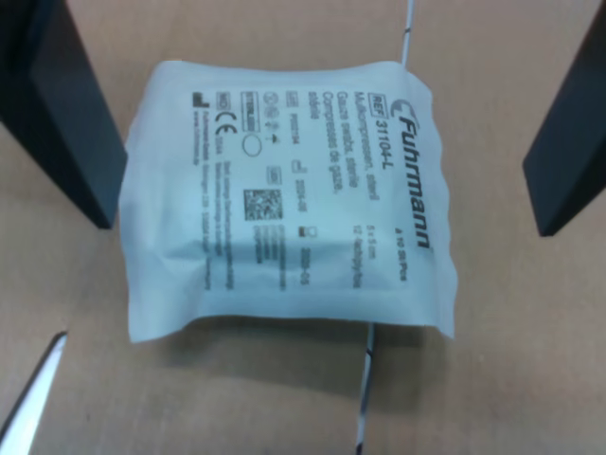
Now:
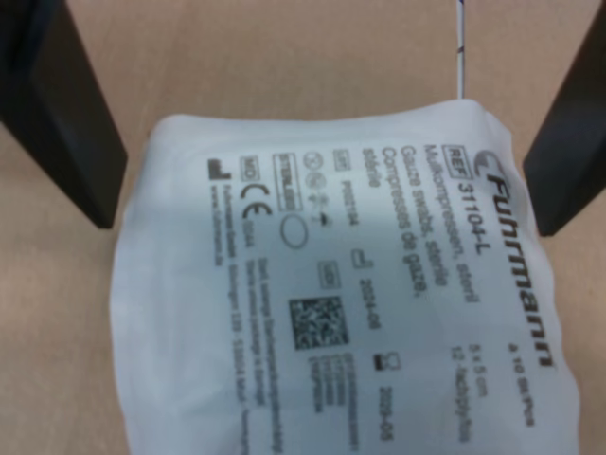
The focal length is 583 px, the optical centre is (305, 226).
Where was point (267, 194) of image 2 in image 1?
[235, 119]
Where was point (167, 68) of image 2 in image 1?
[169, 32]
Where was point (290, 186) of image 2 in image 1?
[252, 115]
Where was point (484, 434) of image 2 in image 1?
[370, 283]
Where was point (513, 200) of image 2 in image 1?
[419, 136]
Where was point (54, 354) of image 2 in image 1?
[73, 238]
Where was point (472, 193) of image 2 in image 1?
[385, 128]
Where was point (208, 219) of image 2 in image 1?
[191, 134]
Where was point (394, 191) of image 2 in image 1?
[328, 122]
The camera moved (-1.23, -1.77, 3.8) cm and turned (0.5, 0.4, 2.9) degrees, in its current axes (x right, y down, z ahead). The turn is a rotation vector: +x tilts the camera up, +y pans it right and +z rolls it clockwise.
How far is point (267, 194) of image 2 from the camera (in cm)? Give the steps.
Same point in image 1: (235, 119)
Lens distortion: small
Without the rotation = (235, 119) rotated by (-0.5, -0.4, -2.9) degrees = (226, 128)
Shift in y = 128 − 194 = -66 px
Pixels from centre = 128 − 226 = -98 px
Depth = (focal length × move down − pixels from centre × move ahead) / shift = (583 × (-1.77) − (-98) × 3.8) / (-66) = (-1031.91 − (-372.4)) / (-66) = -659.51 / (-66) = 10.0 cm
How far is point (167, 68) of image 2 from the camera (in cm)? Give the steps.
Same point in image 1: (169, 32)
Lens distortion: small
Without the rotation = (169, 32) rotated by (-0.5, -0.4, -2.9) degrees = (156, 45)
Shift in y = 45 − 68 = -23 px
Pixels from centre = 45 − 226 = -181 px
Depth = (focal length × move down − pixels from centre × move ahead) / shift = (583 × (-1.77) − (-181) × 3.8) / (-23) = (-1031.91 − (-687.8)) / (-23) = -344.11 / (-23) = 15.0 cm
